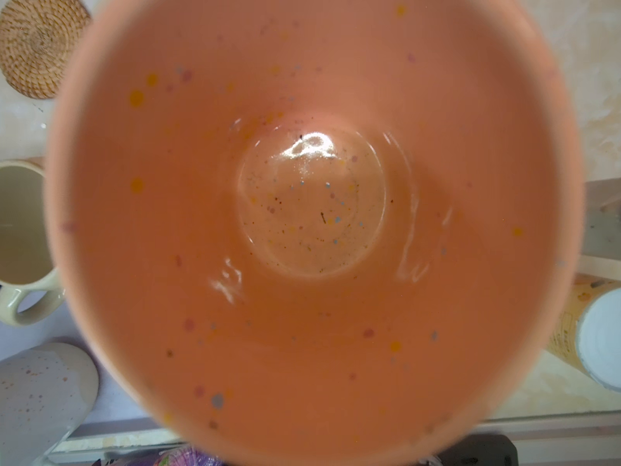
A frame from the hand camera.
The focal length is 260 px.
The Euclidean distance from the surface at (550,370) to the surface at (58,39) measures 58 cm.
Between the surface at (550,370) and the surface at (616,326), the one that lies farther from the camera is the surface at (550,370).
The range from the camera to the surface at (554,416) is 26 cm.
The range from the camera to the surface at (58,39) is 26 cm.
From the lens, the surface at (583,397) is about 26 cm away.
The range from the camera to the surface at (439,436) is 6 cm.
